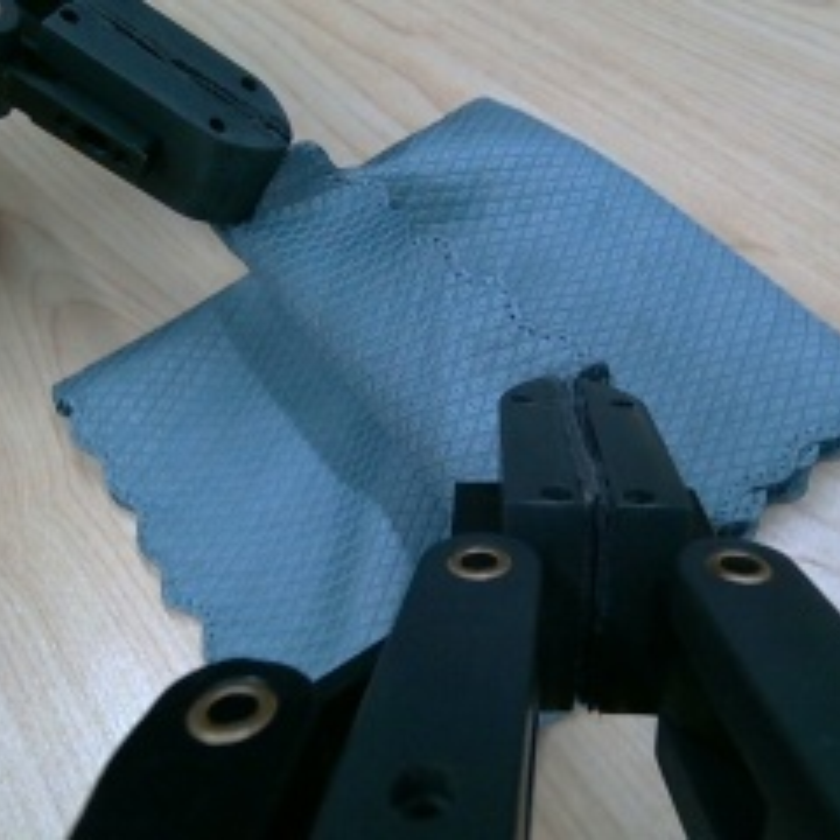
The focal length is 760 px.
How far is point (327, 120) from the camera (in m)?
0.215
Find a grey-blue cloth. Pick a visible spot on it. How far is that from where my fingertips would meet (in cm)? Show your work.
Where the fingertips would meet: at (562, 464), depth ~ 11.2 cm
Grey-blue cloth: at (274, 435), depth ~ 15.5 cm
Ahead = object depth - fingertip depth = 15.5 - 11.2 = 4.3 cm
Right of the fingertips ~ -5.5 cm
Down from the fingertips ~ -0.3 cm
Distance = sqrt(ahead**2 + right**2 + down**2) = sqrt(4.3**2 + (-5.5)**2 + (-0.3)**2) = 7.0 cm
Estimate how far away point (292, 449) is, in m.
0.151
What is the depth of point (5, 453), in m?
0.161
